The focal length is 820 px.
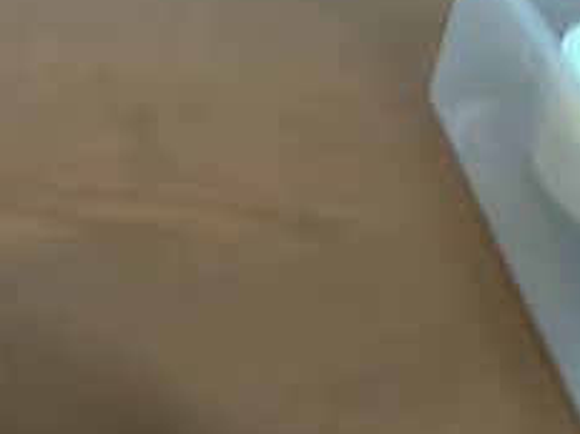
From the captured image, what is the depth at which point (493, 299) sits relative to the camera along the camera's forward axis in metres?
0.35

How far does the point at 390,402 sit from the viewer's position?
0.999ft

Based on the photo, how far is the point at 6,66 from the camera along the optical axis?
0.39 meters

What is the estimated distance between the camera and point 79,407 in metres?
0.28

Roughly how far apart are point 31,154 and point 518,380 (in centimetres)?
22.1

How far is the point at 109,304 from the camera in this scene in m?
0.31

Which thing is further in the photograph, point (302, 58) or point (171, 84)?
point (302, 58)

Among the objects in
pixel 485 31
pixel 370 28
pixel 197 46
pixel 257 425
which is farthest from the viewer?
pixel 370 28

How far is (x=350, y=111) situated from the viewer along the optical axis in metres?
0.42

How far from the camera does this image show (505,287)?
36.0 cm

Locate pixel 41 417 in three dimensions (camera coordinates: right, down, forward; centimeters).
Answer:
(-8.2, 6.6, 26.9)

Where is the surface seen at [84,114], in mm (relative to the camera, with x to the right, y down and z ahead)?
(-99, -49, 380)

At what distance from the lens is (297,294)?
1.085ft

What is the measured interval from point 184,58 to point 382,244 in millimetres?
151

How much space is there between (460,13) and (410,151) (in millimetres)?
71

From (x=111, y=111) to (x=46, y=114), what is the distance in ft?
0.10

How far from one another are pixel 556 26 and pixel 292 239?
18.7 centimetres

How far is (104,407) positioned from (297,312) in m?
0.09

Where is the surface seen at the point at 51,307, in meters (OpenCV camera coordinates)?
(-0.089, 0.033, 0.299)

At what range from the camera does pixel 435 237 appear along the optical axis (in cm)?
37.2

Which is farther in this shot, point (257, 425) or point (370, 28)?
point (370, 28)

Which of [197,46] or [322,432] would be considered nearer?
[322,432]

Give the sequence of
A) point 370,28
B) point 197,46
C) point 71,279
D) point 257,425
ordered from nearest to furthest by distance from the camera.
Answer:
point 257,425 → point 71,279 → point 197,46 → point 370,28
